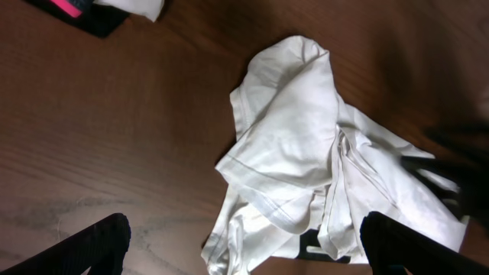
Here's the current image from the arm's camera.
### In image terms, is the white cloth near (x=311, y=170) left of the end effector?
No.

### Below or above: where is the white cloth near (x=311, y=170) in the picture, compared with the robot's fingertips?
Above.

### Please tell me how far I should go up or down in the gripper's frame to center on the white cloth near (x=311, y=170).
Down 0.102 m.

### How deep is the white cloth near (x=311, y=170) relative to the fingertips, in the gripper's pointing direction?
0.193 m.

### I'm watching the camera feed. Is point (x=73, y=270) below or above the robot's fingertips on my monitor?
Below.

